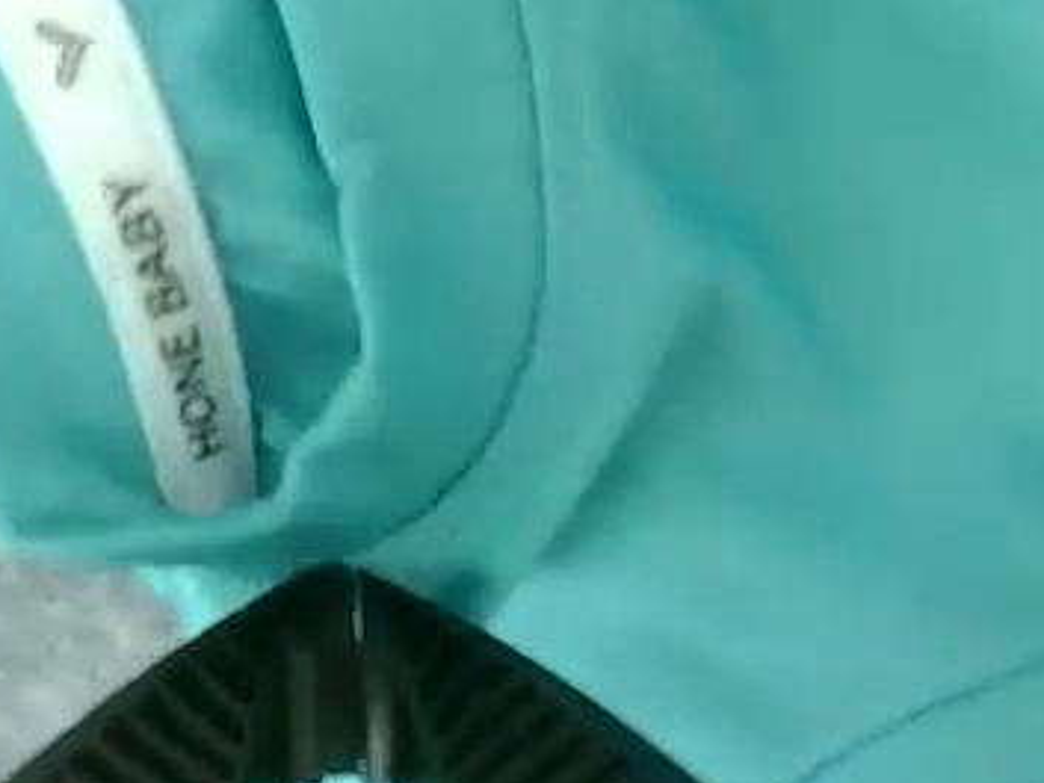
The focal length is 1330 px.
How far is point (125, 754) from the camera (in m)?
0.101
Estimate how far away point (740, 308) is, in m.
0.127
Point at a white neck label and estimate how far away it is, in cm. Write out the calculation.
Position in the image: (99, 199)
Edge pixels: (67, 208), (185, 159)
Size in pixels = √((185 − 67)² + (208 − 159)²) = 128 px
Physical size ≈ 1.0 cm
Depth = focal length × physical size ÷ size in pixels = 1330 × 1.0 ÷ 128 = 10.4 cm
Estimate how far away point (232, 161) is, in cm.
10.8
